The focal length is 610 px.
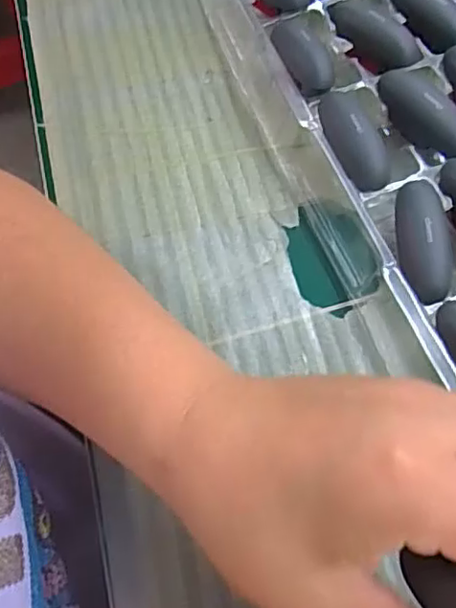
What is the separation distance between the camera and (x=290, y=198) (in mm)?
362

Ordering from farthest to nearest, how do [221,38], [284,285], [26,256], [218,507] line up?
1. [221,38]
2. [284,285]
3. [26,256]
4. [218,507]

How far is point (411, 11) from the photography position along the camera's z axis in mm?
379

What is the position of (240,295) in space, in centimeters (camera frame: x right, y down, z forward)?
(0.7, -0.6, 34.0)

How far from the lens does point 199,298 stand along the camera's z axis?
340mm

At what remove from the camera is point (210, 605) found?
0.293 meters

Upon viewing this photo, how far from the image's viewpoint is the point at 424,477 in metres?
0.184

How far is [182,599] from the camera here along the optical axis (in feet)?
0.966

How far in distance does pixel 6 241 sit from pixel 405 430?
0.181m

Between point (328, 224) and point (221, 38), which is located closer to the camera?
point (328, 224)

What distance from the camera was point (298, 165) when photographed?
37.2cm

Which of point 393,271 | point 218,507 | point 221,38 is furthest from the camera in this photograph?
point 221,38

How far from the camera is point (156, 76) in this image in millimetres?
397

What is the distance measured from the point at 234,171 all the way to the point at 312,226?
60mm

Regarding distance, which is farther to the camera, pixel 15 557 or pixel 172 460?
pixel 15 557

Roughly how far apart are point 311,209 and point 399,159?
0.059 meters

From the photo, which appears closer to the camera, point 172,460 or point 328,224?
point 172,460

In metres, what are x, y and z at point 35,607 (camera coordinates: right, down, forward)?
(-0.072, 0.112, 0.250)

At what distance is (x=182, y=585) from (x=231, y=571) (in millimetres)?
98

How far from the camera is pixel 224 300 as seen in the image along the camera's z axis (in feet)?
1.111

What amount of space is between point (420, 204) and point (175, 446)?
0.184 m

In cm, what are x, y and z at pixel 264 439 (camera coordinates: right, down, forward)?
(1.2, 4.3, 20.5)

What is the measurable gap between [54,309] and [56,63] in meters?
0.233
